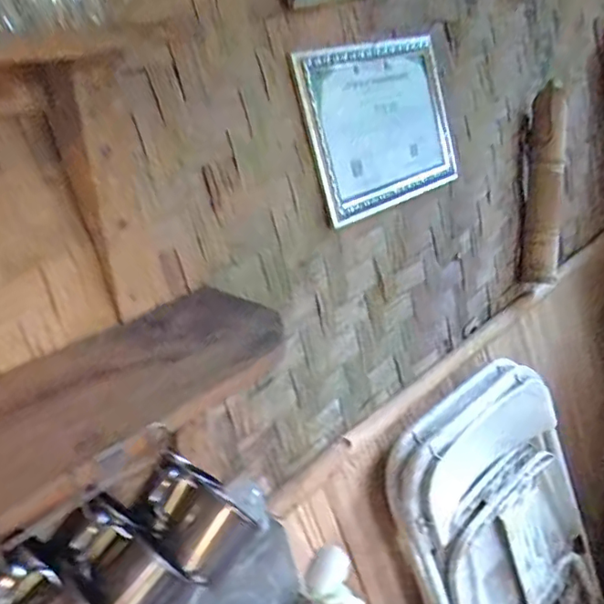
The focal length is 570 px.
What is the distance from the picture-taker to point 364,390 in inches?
38.80

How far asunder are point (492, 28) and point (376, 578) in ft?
3.645

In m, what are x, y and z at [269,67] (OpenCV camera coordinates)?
(-0.045, -0.328, 0.804)

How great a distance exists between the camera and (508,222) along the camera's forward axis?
1.242 m

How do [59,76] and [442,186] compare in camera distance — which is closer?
[59,76]

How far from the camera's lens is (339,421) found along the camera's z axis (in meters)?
0.932

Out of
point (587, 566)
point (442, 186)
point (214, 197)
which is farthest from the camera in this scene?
point (587, 566)

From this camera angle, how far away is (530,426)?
3.784 feet

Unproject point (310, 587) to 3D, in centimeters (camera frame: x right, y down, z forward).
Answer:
(0.9, 28.1, 56.5)

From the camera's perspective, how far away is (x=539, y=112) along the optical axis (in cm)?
134.5

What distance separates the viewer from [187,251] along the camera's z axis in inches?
28.65

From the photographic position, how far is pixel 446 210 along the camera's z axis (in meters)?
1.125

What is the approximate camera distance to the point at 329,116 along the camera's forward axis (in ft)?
2.841

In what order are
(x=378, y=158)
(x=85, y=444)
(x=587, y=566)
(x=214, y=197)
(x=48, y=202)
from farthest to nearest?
(x=587, y=566) > (x=378, y=158) > (x=214, y=197) > (x=48, y=202) > (x=85, y=444)

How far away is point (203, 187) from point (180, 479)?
387 mm

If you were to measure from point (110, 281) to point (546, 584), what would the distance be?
0.977 m

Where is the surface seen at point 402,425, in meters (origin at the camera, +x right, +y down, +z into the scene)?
(0.179, 0.220, 1.019)

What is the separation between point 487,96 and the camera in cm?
123.2

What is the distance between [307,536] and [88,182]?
596 millimetres

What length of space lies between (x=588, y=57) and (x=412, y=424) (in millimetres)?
1080

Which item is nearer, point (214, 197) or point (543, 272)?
point (214, 197)

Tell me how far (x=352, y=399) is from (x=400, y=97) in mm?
521

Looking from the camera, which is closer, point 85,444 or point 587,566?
point 85,444
